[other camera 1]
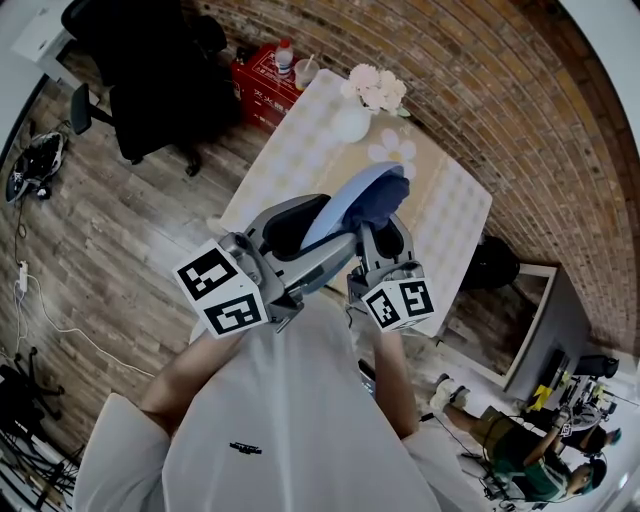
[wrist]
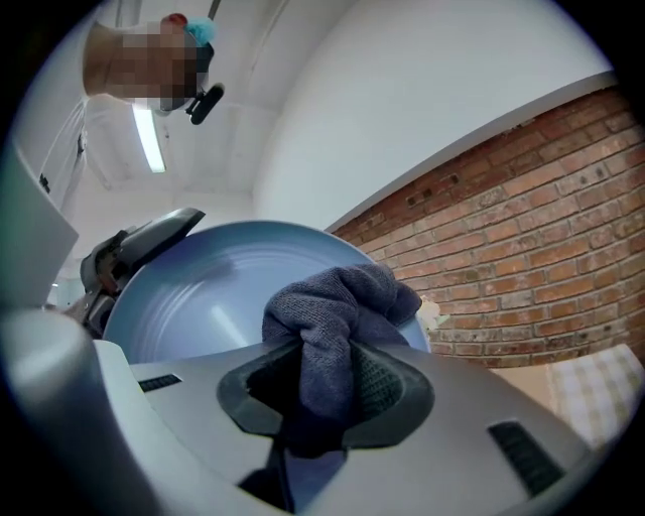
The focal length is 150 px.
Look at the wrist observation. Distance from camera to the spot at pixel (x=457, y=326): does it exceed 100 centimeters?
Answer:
no
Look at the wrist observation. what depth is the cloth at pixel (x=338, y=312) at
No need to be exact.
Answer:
The cloth at pixel (x=338, y=312) sits about 9 centimeters away.
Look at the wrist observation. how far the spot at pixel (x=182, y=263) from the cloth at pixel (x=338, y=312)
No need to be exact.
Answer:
Best guess: 15 centimeters.
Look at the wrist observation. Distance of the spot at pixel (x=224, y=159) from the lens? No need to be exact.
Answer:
Roughly 224 centimeters from the viewpoint.
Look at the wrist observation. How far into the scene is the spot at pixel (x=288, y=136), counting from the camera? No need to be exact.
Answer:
The depth is 136 centimeters.
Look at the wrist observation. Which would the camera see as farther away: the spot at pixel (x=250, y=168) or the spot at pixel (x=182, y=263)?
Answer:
The spot at pixel (x=250, y=168) lies farther out.
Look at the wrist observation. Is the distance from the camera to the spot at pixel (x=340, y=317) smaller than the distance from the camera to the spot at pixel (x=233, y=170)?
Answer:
yes
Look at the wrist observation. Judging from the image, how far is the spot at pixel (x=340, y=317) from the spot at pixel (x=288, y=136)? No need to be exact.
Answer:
Around 189 centimeters.
